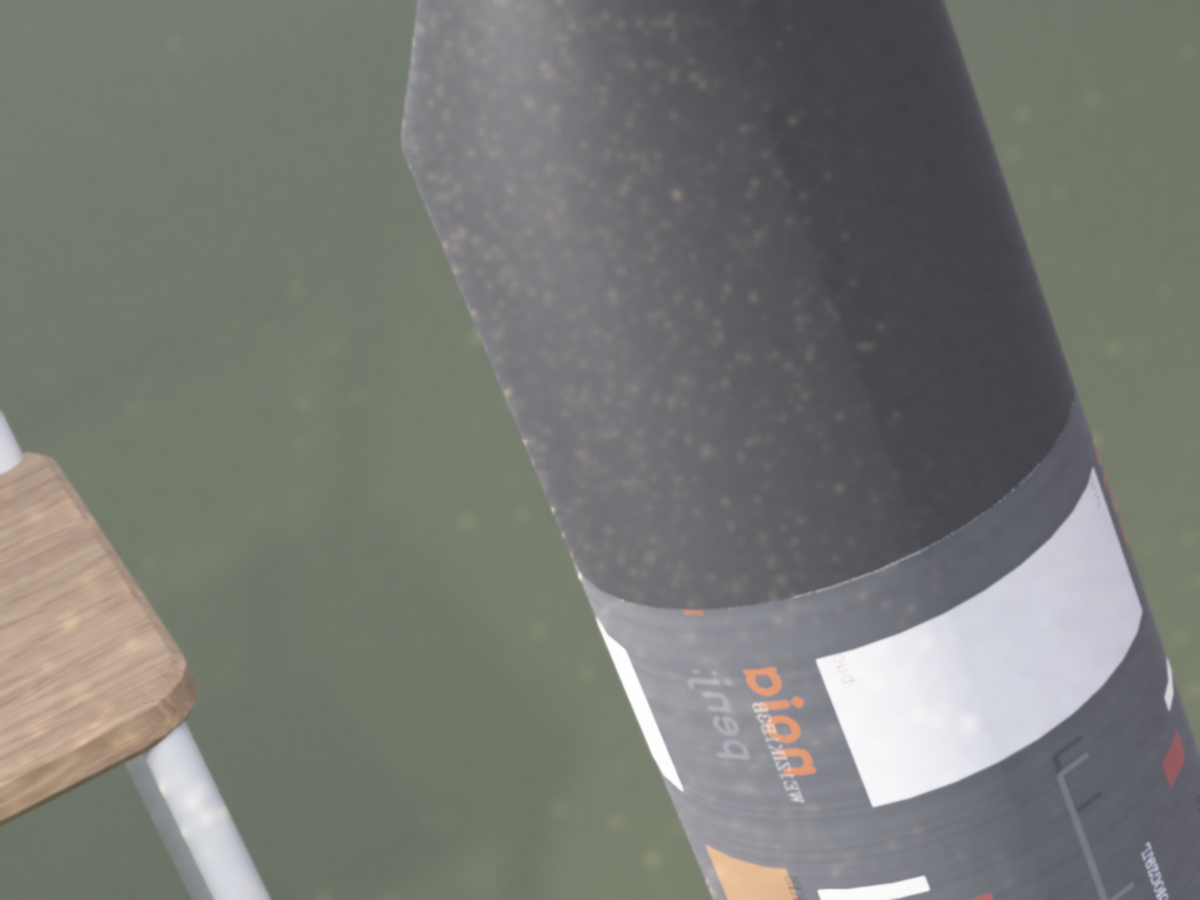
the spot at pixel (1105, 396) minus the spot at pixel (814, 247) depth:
2.33 m
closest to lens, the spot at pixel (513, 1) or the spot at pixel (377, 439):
The spot at pixel (513, 1)
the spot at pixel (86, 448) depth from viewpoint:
3.51 m
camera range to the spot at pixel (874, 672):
0.58 m
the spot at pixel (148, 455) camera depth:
3.44 m
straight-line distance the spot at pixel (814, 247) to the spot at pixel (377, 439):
2.75 m
